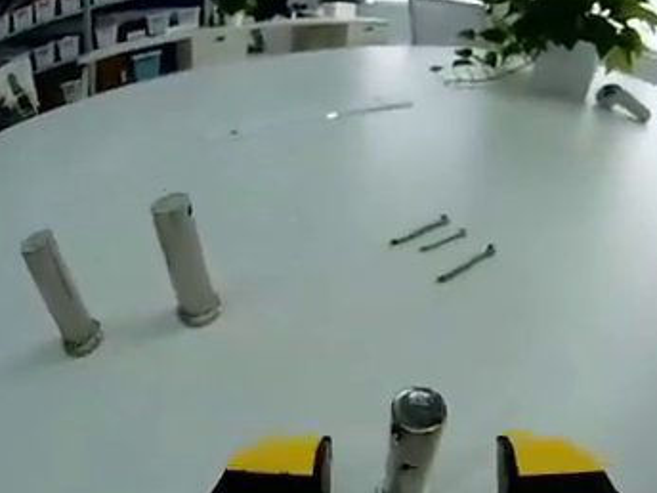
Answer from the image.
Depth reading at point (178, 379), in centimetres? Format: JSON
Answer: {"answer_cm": 17}
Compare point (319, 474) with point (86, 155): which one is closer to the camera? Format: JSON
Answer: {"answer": "point (319, 474)"}
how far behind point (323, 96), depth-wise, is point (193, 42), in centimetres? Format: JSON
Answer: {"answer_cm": 185}
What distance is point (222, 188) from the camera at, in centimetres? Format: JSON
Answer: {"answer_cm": 33}
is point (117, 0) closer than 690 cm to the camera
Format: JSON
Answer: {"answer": true}
